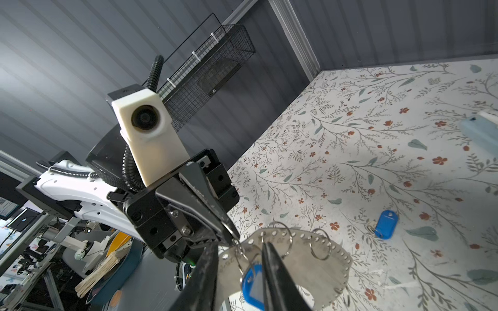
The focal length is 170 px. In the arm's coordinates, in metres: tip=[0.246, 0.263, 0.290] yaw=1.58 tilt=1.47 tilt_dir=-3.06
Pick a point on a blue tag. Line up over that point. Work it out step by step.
Blue tag: pixel (388, 220)
Where the gripper would land: (264, 270)
Offset right in the image ≈ 0.105 m
Offset up in the image ≈ 0.126 m
Image right, in the arm's axes = (cos(yaw), sin(yaw)) = (cos(1.58), sin(1.58)) = (-0.009, 1.000)
Image up, in the arm's axes = (-sin(yaw), cos(yaw)) = (-1.000, -0.009)
Move = offset right × image right + offset up × image up = 0.105 × (-0.009, 1.000) + 0.126 × (-1.000, -0.009) = (-0.127, 0.104) m
New position = tip + move = (0.246, 0.263) + (-0.127, 0.104) = (0.119, 0.367) m
Length of the move = √((-0.127)² + 0.104²) = 0.164 m
Already lined up (within 0.02 m)? 0.164 ≥ 0.02, so no
